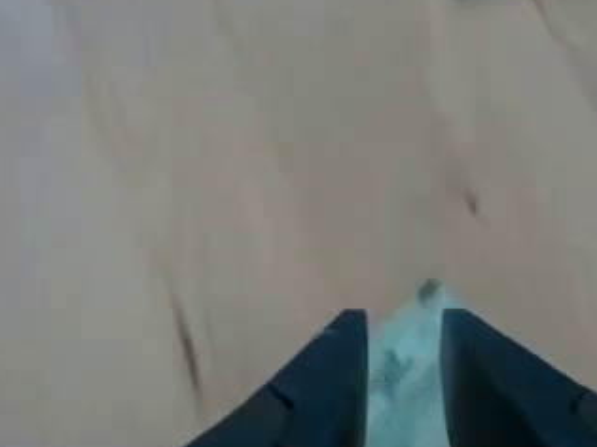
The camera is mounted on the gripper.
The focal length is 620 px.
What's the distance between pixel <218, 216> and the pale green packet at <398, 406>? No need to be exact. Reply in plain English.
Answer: The distance from pixel <218, 216> to the pale green packet at <398, 406> is 0.07 meters.
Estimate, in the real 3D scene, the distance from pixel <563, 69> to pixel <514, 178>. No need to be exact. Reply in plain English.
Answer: Between pixel <563, 69> and pixel <514, 178>, the distance is 0.04 meters.
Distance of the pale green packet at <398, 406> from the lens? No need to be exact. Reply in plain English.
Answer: The camera is separated from the pale green packet at <398, 406> by 0.16 meters.
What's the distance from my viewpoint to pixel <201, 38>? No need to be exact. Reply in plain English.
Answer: Looking through the camera, pixel <201, 38> is about 0.19 meters away.
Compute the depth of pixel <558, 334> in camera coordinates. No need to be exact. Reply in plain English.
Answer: Seen from the camera, pixel <558, 334> lies at a depth of 0.16 meters.
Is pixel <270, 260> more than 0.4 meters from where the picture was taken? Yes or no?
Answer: No.
